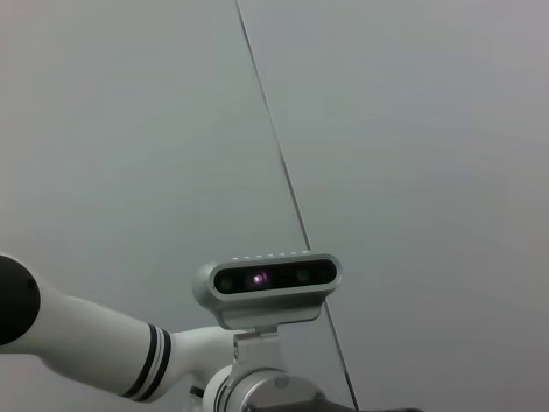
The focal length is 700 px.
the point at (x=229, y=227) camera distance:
73 cm
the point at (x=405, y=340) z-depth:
75 cm
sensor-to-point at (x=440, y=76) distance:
79 cm
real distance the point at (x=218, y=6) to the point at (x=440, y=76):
26 cm
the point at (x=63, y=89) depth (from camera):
73 cm
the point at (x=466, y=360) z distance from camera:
75 cm
